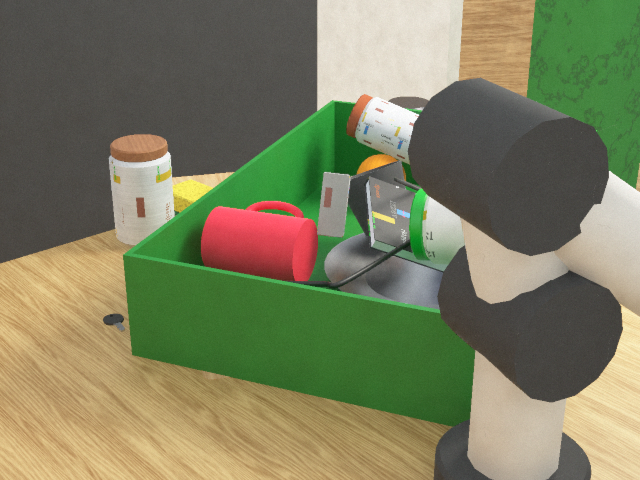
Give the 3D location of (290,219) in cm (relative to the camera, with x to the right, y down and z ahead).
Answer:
(-3.3, -2.3, 110.1)

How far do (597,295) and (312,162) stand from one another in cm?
77.7

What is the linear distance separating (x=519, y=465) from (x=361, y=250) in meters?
0.507

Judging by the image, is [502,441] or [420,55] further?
[420,55]

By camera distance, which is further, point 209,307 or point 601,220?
point 209,307

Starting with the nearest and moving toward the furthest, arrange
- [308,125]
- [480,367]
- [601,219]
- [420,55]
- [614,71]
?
[601,219], [480,367], [308,125], [614,71], [420,55]

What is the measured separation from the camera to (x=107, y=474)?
0.876 m

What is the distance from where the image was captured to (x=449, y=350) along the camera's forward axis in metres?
0.910

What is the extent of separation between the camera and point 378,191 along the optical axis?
116.4 cm

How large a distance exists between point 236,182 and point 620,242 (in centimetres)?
61.4

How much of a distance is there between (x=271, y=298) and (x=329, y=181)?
0.212 metres

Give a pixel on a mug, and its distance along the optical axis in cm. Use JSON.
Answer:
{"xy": [261, 241], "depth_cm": 108.9}

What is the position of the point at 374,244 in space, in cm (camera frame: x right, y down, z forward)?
(6.1, 0.5, 109.1)

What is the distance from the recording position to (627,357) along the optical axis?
1057 millimetres

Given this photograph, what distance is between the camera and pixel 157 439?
36.35 inches

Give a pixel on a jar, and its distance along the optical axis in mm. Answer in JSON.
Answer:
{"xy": [140, 186], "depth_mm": 1268}

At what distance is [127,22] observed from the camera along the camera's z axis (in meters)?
1.604

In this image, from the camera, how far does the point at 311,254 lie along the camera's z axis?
1.129m

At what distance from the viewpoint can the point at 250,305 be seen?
97.5cm
